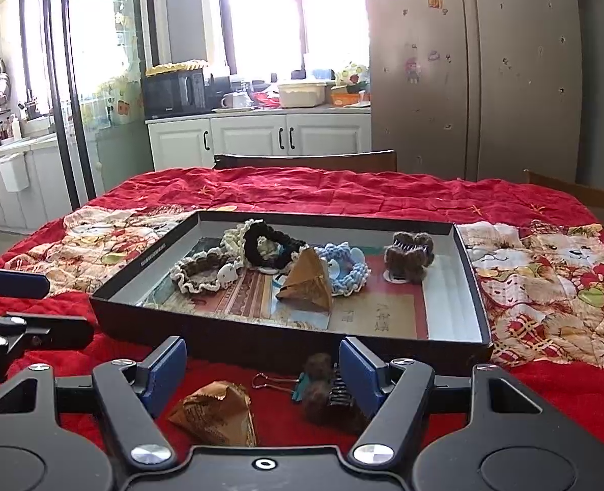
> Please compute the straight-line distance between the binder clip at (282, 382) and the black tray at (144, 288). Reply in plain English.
Roughly 18.5 centimeters.
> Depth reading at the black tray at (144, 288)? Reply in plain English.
Estimated at 35.8 centimeters.
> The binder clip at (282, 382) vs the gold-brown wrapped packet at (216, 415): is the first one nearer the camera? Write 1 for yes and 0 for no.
0
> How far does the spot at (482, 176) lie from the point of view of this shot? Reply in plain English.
It's roughly 138.6 centimeters from the lens.
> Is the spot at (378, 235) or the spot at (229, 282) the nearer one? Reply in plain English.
The spot at (229, 282) is nearer the lens.
